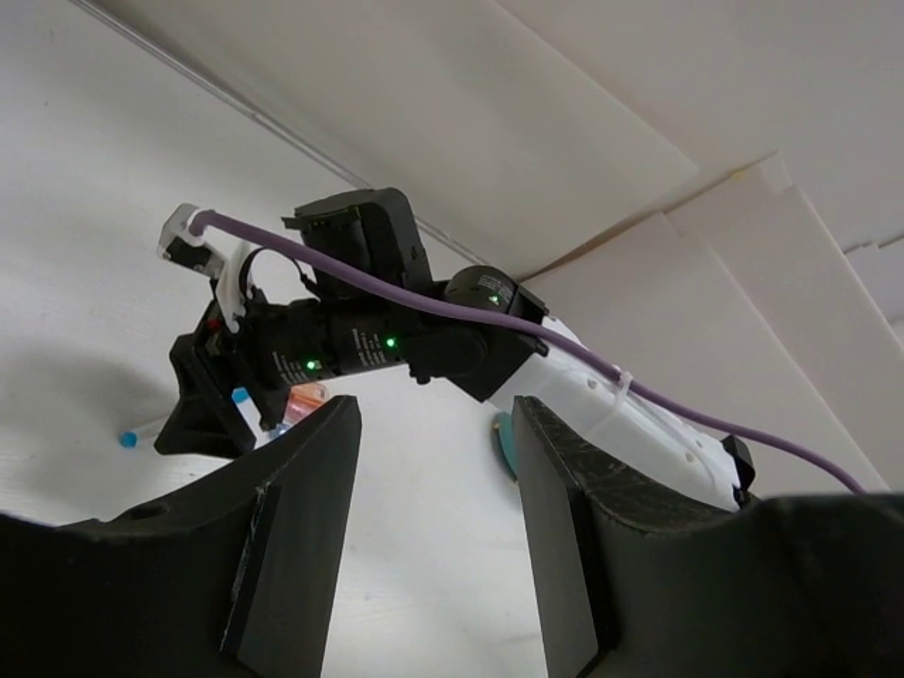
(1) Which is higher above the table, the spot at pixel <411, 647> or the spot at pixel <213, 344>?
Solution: spot at pixel <213, 344>
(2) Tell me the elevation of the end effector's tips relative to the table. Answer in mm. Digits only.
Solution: 343
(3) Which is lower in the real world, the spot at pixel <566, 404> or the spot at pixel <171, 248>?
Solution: spot at pixel <171, 248>
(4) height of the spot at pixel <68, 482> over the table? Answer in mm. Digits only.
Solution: 0
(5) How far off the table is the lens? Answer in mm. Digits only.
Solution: 427
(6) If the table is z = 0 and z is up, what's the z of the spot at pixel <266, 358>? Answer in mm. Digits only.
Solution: 143
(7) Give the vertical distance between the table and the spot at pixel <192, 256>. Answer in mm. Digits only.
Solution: 163
